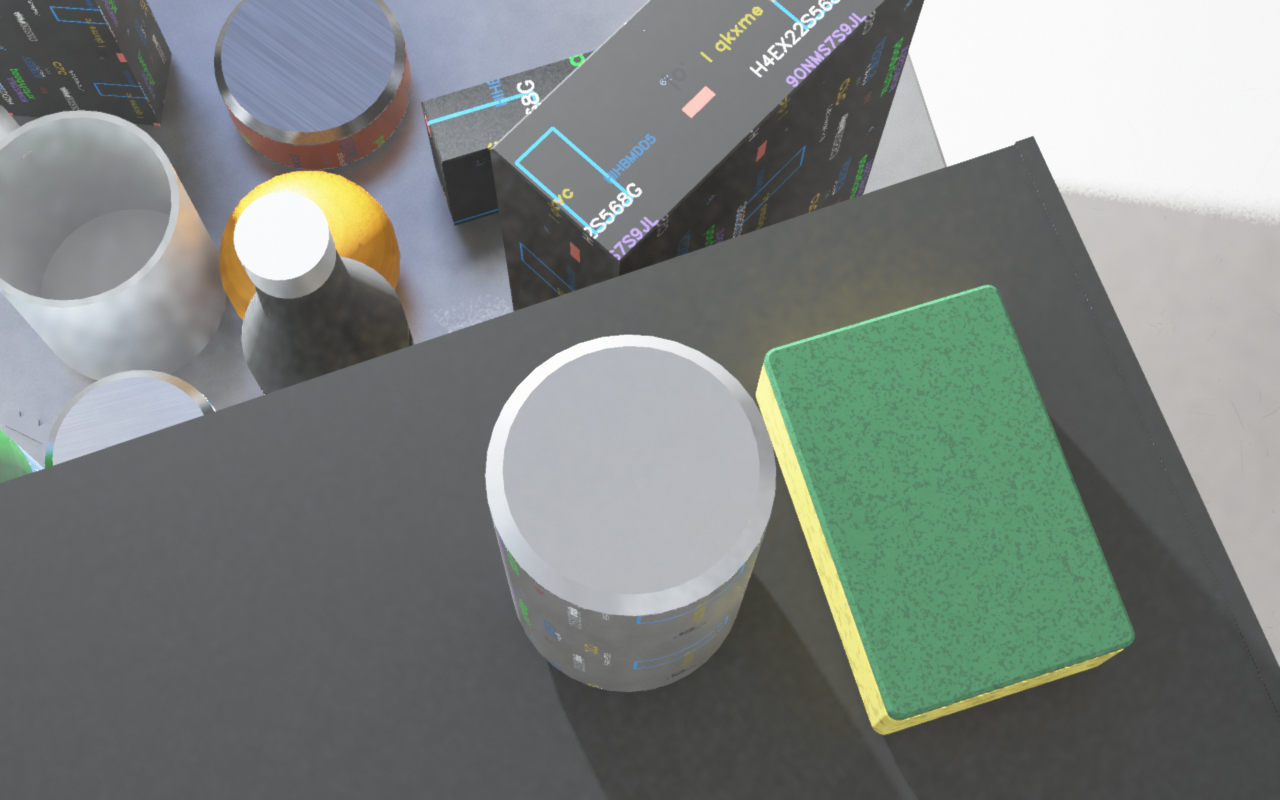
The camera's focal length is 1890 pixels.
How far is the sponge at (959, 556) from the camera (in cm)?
51.8
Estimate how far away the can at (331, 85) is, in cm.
82.3
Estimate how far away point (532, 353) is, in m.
0.562
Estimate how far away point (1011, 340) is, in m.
0.527
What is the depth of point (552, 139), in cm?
63.2
